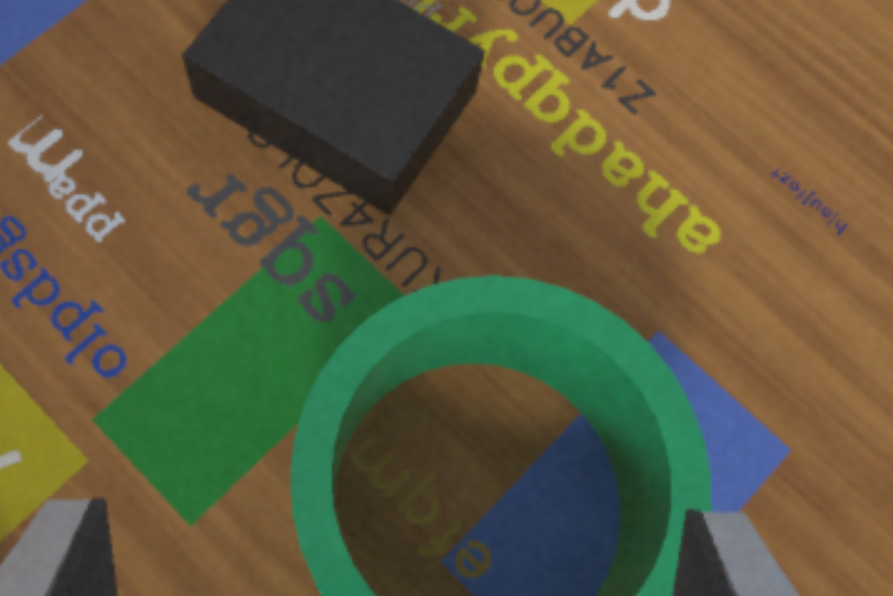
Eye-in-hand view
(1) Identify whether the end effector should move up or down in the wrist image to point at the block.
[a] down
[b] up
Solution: [b] up
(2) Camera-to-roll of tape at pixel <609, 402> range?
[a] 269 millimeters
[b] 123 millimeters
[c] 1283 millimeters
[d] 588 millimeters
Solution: [a] 269 millimeters
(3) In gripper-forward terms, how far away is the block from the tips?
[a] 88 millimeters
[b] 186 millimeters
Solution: [b] 186 millimeters
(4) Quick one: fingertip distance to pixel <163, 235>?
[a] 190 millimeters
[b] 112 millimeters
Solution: [a] 190 millimeters
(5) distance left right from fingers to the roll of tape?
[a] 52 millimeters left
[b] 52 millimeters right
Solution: [b] 52 millimeters right
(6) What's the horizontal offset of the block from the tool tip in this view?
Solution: 20 millimeters left
